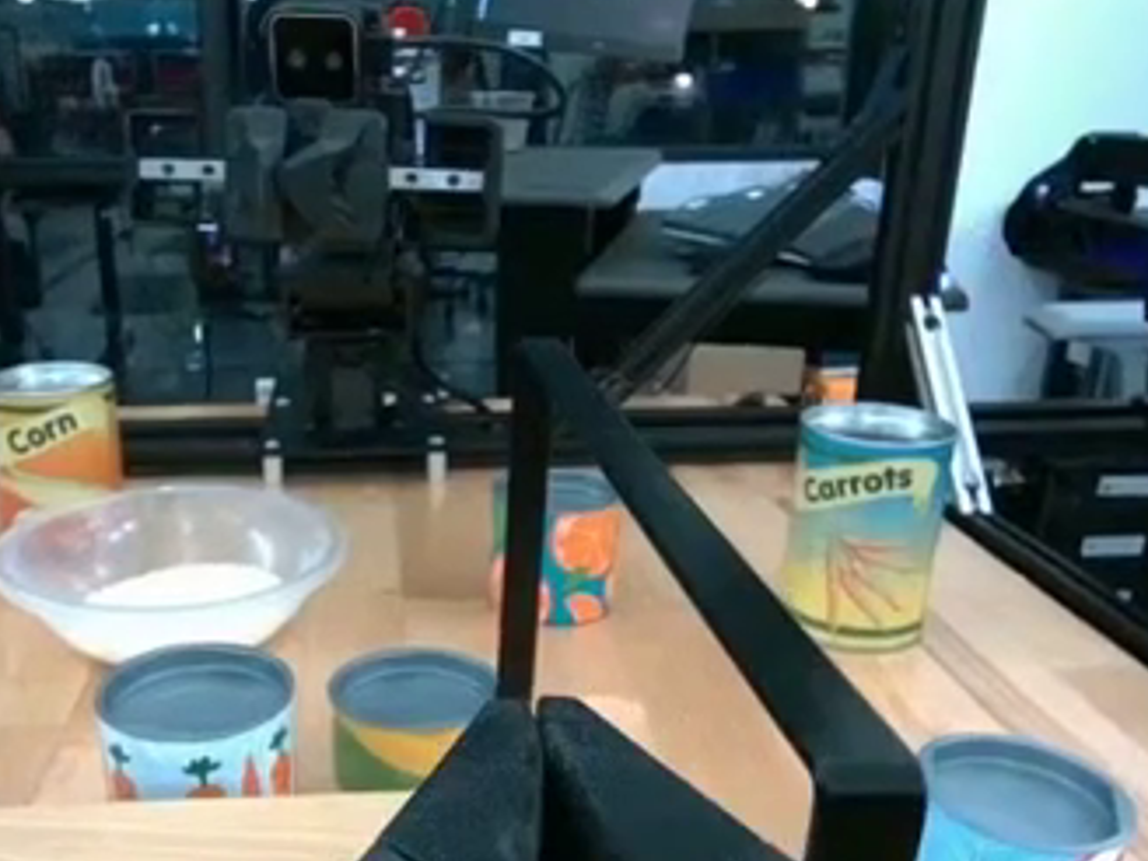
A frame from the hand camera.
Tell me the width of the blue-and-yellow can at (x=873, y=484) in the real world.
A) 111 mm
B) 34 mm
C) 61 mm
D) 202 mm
C

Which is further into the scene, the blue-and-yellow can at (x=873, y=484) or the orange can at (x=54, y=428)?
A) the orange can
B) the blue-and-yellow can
A

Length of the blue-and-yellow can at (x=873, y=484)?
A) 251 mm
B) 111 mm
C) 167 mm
B

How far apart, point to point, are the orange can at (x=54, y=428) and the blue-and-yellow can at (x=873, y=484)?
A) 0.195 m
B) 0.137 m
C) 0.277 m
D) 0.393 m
D

